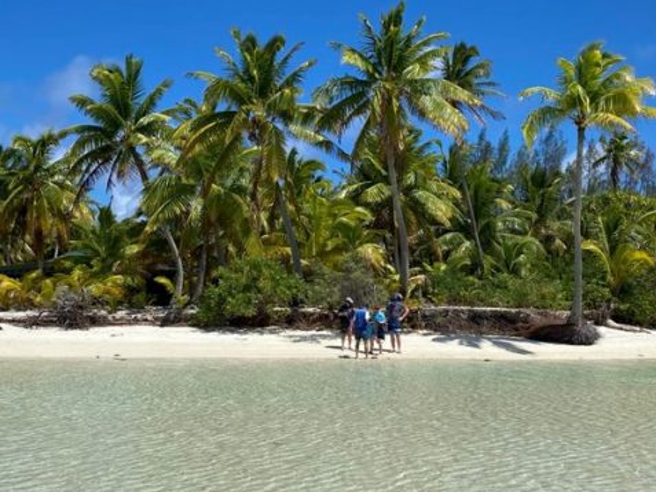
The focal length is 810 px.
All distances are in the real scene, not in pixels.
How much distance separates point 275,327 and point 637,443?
16.9m

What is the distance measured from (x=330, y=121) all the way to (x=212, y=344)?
350 inches

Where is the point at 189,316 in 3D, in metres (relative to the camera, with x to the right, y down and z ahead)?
(-4.71, 2.39, 27.35)

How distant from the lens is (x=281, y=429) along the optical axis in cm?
1078

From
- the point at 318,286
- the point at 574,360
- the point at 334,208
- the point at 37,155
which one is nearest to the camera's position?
the point at 574,360

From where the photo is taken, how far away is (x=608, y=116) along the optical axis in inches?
925

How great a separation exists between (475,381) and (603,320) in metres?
13.0

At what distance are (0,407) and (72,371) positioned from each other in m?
5.50

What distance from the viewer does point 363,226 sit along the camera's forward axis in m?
35.3

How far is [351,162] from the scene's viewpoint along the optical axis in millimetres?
27320

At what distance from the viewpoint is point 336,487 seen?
779cm

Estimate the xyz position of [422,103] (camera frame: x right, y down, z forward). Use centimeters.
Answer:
(309, -465, 2612)

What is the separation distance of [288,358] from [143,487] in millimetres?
14258

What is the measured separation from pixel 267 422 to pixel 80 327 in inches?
650

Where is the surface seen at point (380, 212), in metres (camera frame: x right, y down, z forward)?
(2.29, -1.49, 35.42)

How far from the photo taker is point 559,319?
1065 inches

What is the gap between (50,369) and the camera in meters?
18.5

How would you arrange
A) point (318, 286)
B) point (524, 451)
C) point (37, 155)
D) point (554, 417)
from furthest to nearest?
1. point (37, 155)
2. point (318, 286)
3. point (554, 417)
4. point (524, 451)

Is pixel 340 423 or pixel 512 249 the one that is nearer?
pixel 340 423

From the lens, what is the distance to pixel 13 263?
47.2 meters

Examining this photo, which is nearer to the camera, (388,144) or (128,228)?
(388,144)

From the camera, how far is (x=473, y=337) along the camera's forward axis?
83.5 ft

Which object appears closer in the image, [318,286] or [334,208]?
[318,286]
